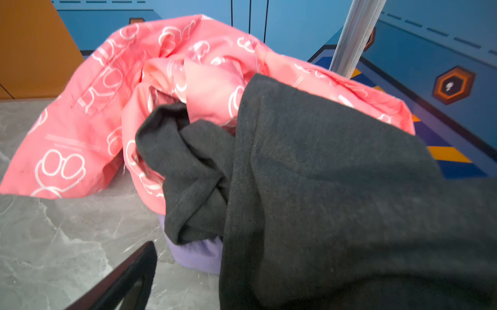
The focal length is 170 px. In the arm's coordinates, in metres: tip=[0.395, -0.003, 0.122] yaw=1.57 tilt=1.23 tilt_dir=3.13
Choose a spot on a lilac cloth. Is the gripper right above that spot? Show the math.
Lilac cloth: at (197, 255)
Spot straight below the gripper: (240, 285)
Offset right in the image: about -0.043 m
Offset up in the image: about 0.020 m
Image right, in the arm's axes = (cos(yaw), sin(yaw)) = (cos(1.57), sin(1.57)) = (0.001, 1.000)
Image up, in the arm's axes = (-sin(yaw), cos(yaw)) = (-1.000, 0.001)
Move = offset right * image right + offset up * image up = -0.043 * (0.001, 1.000) + 0.020 * (-1.000, 0.001) = (-0.020, -0.043) m
Goal = tip + move = (0.395, -0.003) + (-0.020, -0.043) = (0.375, -0.046) m
Length of the move = sqrt((-0.020)^2 + (-0.043)^2) = 0.047 m
Lined up (within 0.02 m)? 0.047 >= 0.02, so no
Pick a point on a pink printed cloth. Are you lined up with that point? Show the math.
Pink printed cloth: at (189, 59)
Spot straight below the gripper: (240, 285)
Offset right in the image: about -0.051 m
Offset up in the image: about 0.149 m
Image right, in the arm's axes = (cos(yaw), sin(yaw)) = (cos(1.57), sin(1.57)) = (0.001, 1.000)
Image up, in the arm's axes = (-sin(yaw), cos(yaw)) = (-1.000, 0.001)
Move = offset right * image right + offset up * image up = -0.051 * (0.001, 1.000) + 0.149 * (-1.000, 0.001) = (-0.149, -0.051) m
Goal = tip + move = (0.395, -0.003) + (-0.149, -0.051) = (0.246, -0.054) m
Length of the move = sqrt((-0.149)^2 + (-0.051)^2) = 0.157 m
Lined up (within 0.02 m)? 0.157 >= 0.02, so no
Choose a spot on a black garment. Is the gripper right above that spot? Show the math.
Black garment: at (187, 151)
Spot straight below the gripper: (240, 285)
Offset right in the image: about -0.046 m
Offset up in the image: about 0.074 m
Image right, in the arm's axes = (cos(yaw), sin(yaw)) = (cos(1.57), sin(1.57)) = (0.001, 1.000)
Image up, in the arm's axes = (-sin(yaw), cos(yaw)) = (-1.000, 0.001)
Move = offset right * image right + offset up * image up = -0.046 * (0.001, 1.000) + 0.074 * (-1.000, 0.001) = (-0.074, -0.046) m
Goal = tip + move = (0.395, -0.003) + (-0.074, -0.046) = (0.321, -0.049) m
Length of the move = sqrt((-0.074)^2 + (-0.046)^2) = 0.087 m
Lined up (within 0.02 m)? 0.087 >= 0.02, so no
